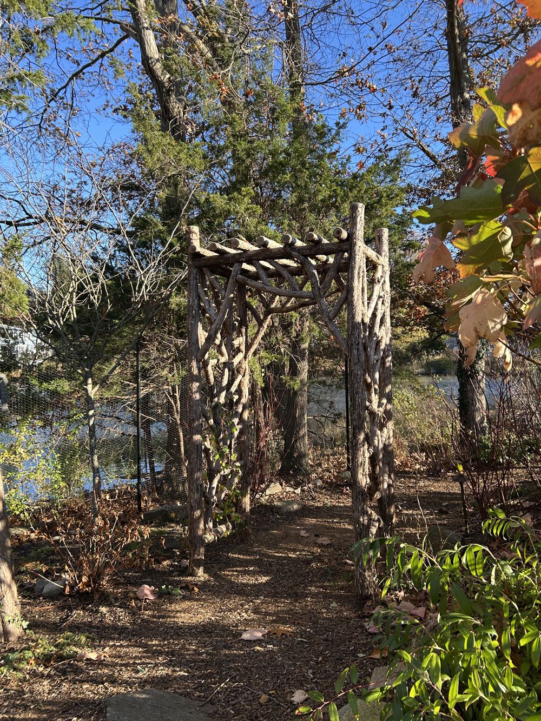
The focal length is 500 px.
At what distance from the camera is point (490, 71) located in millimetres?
8203

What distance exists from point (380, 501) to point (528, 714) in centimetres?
348

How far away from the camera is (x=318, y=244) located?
423 centimetres

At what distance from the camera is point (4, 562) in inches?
130

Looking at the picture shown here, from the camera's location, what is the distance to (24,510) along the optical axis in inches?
211

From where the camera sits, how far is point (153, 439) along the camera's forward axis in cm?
771

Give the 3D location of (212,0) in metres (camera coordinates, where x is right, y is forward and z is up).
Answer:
(-0.99, 8.55, 6.15)

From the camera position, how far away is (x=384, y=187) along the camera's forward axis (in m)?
7.48

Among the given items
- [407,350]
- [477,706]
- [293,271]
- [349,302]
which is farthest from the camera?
[407,350]

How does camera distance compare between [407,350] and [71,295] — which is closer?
[71,295]

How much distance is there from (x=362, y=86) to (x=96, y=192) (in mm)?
5519

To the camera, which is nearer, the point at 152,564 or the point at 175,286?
the point at 152,564

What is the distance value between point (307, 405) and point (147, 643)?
5.61 meters

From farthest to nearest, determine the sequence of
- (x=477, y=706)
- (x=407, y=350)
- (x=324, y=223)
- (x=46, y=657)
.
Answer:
1. (x=407, y=350)
2. (x=324, y=223)
3. (x=46, y=657)
4. (x=477, y=706)

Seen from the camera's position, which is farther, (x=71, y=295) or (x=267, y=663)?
(x=71, y=295)

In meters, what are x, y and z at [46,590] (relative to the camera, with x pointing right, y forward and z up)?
(-1.84, 4.10, -1.89)

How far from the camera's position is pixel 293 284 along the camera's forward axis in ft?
14.5

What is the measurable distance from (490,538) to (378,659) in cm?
188

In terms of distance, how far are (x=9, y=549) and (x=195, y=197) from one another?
498 cm

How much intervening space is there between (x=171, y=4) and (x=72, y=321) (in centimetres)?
642

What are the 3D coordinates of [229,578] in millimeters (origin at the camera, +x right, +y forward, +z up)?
(-371, 4488, -1957)

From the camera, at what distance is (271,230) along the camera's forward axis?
6836 mm

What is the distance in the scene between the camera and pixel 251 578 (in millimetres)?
4469
